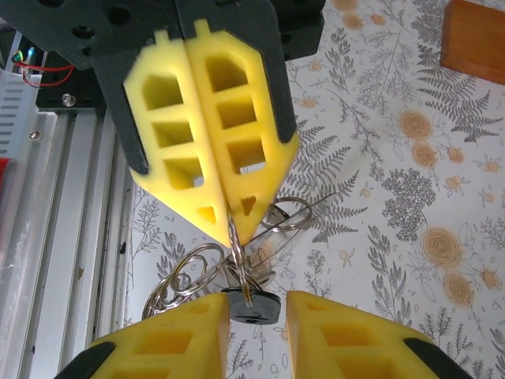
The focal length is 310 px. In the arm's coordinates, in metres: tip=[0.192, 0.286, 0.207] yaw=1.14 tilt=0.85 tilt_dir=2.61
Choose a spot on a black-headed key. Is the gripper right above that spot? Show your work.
Black-headed key: at (265, 311)
Spot straight below the gripper: (254, 308)
Error right in the picture ≈ 0.004 m
Error up in the picture ≈ 0.000 m
Picture right, in the arm's axes = (cos(yaw), sin(yaw)) = (cos(1.14), sin(1.14)) = (0.418, 0.909)
Picture up, in the arm's axes = (-sin(yaw), cos(yaw)) = (-0.909, 0.418)
Move = error right × picture right + error up × picture up = 0.004 × (0.418, 0.909) + 0.000 × (-0.909, 0.418) = (0.002, 0.004) m
Goal = tip + move = (0.192, 0.286) + (0.002, 0.004) = (0.194, 0.290) m
Distance to move = √(0.002² + 0.004²) = 0.004 m
Lined up (within 0.02 m)? 0.004 < 0.02, so yes
